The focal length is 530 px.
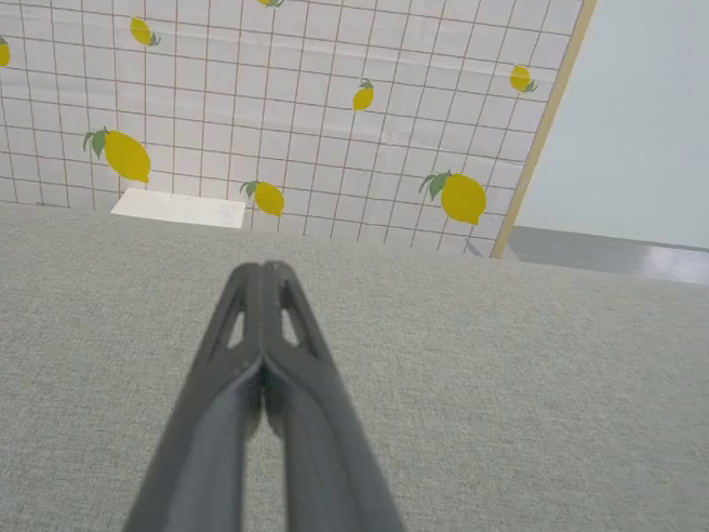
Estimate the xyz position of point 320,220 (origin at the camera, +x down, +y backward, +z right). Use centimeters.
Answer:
(-8.6, -97.4, -6.4)

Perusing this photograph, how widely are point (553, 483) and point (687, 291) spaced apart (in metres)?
0.298

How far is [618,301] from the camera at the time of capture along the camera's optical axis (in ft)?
1.441

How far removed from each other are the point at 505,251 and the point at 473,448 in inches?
35.62

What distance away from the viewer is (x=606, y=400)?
320 millimetres

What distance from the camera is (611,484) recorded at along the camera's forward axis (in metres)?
0.269

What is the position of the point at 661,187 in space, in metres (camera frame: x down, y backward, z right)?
(-0.167, -1.237, 0.633)

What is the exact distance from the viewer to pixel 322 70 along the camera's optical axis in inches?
32.71

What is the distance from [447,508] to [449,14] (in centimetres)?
75.4

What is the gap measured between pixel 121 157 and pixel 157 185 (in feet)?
0.262

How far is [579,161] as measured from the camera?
1183 mm

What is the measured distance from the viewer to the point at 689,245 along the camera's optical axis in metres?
1.323

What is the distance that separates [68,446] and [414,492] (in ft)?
0.497

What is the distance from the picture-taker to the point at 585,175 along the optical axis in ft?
3.939

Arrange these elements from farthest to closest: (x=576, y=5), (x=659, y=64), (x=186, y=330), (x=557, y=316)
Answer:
(x=659, y=64) > (x=576, y=5) > (x=557, y=316) > (x=186, y=330)

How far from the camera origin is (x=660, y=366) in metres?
0.364

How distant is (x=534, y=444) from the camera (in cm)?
27.9

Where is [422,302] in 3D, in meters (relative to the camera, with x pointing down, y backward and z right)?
(0.024, -0.373, 0.043)

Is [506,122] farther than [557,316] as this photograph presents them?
Yes

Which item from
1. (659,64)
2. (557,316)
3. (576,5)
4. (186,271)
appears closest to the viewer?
(186,271)

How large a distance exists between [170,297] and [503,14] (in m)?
0.721

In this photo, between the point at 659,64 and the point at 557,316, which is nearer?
the point at 557,316

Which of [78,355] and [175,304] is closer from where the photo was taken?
[78,355]
